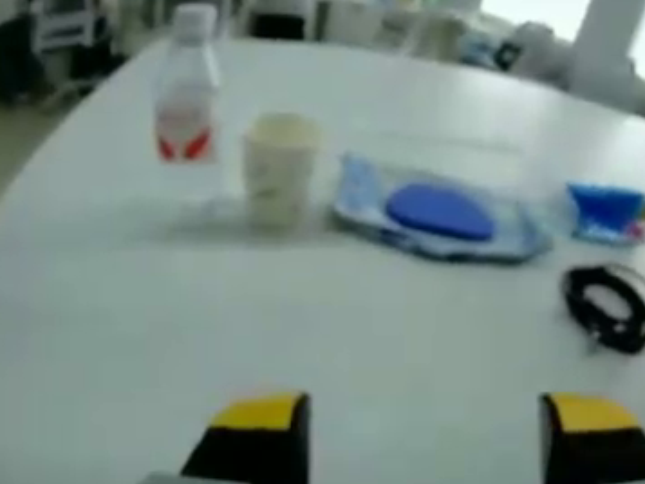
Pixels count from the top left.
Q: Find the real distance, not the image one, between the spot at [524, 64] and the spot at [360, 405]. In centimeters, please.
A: 240.6 centimeters
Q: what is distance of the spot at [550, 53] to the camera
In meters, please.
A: 1.894 meters
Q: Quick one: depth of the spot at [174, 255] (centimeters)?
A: 28.8 centimeters
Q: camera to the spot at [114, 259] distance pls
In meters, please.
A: 0.275 meters
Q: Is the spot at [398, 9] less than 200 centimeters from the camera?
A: no
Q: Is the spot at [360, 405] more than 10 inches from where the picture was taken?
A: no
